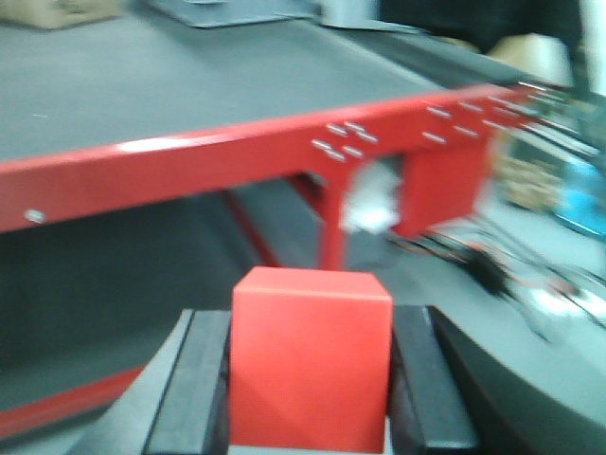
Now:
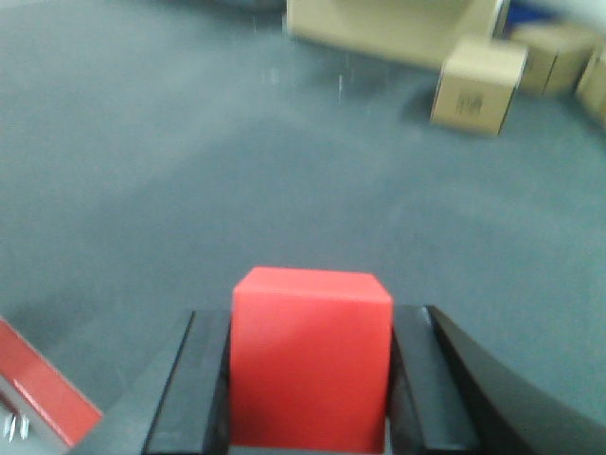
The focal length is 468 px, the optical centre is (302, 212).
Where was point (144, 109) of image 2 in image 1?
[71, 107]
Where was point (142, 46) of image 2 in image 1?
[55, 63]
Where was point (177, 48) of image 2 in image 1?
[90, 63]
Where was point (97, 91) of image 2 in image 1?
[22, 97]
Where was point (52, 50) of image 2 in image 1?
out of view
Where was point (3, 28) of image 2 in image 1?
out of view
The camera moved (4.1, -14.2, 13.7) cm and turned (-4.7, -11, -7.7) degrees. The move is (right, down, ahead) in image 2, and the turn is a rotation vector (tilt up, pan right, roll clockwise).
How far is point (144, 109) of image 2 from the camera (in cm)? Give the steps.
Same point in image 1: (71, 107)
Lens distortion: small
Corrected for the turn = (71, 107) rotated by (4.7, 11, 7.7) degrees = (187, 52)
Shift in y = 52 - 109 = -57 px
Pixels from centre = 52 - 212 = -160 px
Depth = (focal length × move down - pixels from centre × move ahead) / shift = (468 × (-14.2) - (-160) × 13.7) / (-57) = (-6645.6 - (-2192)) / (-57) = -4453.6 / (-57) = 78.1 cm
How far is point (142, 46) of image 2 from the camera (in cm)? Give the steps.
Same point in image 1: (55, 63)
Lens distortion: small
Corrected for the turn = (55, 63) rotated by (4.7, 11, 7.7) degrees = (178, 7)
Shift in y = 7 - 46 = -39 px
Pixels from centre = 7 - 212 = -205 px
Depth = (focal length × move down - pixels from centre × move ahead) / shift = (468 × (-14.2) - (-205) × 13.7) / (-39) = (-6645.6 - (-2808.5)) / (-39) = -3837.1 / (-39) = 98.4 cm
